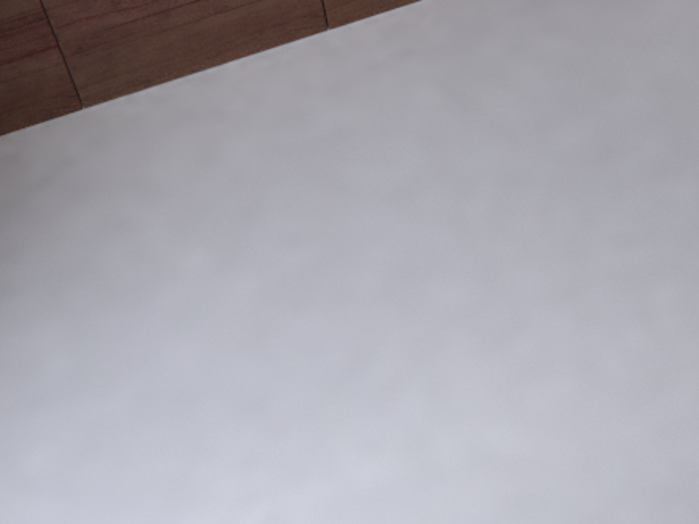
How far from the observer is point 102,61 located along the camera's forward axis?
1.68m

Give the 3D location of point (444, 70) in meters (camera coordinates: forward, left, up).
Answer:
(1.69, -0.11, 0.23)

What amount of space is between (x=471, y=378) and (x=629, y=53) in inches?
19.6

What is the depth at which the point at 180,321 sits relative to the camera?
59.0 inches

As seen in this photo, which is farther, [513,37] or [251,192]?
[513,37]

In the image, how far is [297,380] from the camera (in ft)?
4.69

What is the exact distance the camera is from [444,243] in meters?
1.52

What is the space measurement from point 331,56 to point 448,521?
2.17 ft

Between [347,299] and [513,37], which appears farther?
[513,37]

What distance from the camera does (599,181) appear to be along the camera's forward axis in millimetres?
1541

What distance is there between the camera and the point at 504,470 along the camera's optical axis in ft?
4.36

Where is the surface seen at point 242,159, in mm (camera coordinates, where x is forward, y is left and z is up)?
(1638, 124, 119)

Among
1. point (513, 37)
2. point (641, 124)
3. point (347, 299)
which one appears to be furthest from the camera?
point (513, 37)

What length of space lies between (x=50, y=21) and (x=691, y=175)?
2.44 ft

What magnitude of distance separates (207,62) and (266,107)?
107 millimetres

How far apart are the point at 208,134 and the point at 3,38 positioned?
0.25m

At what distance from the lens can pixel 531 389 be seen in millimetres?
1382

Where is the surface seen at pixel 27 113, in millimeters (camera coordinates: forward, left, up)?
(1706, 385, 178)

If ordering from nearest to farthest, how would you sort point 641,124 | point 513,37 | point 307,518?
point 307,518 < point 641,124 < point 513,37

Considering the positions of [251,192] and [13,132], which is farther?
[13,132]

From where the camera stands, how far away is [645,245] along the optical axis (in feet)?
4.85

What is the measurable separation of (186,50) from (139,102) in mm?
87

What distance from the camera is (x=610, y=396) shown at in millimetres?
1365
